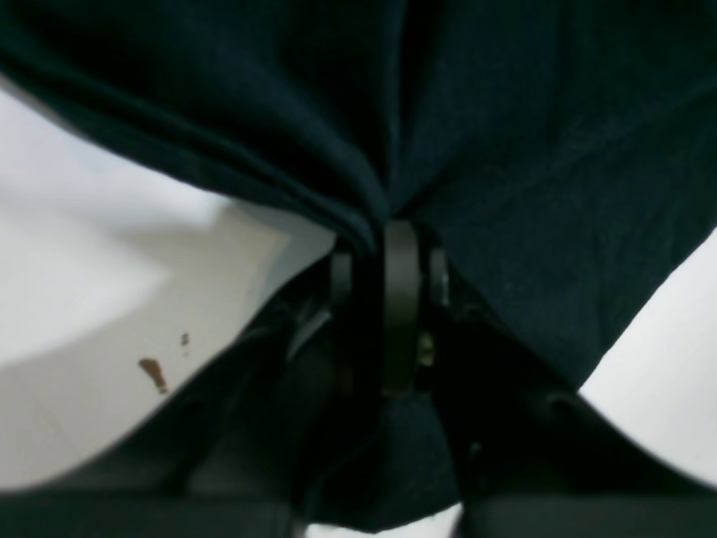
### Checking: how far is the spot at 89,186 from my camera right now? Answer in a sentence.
Its depth is about 94 millimeters.

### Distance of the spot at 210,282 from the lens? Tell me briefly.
104 millimeters.

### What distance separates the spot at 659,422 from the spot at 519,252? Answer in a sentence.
It's about 108 millimeters.

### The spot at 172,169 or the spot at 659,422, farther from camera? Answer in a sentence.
My answer is the spot at 659,422.

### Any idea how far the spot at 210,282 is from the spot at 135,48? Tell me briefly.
About 53 millimeters, straight-line.

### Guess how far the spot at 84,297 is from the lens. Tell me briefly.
97 millimeters from the camera.

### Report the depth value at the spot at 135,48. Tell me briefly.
88 millimeters.

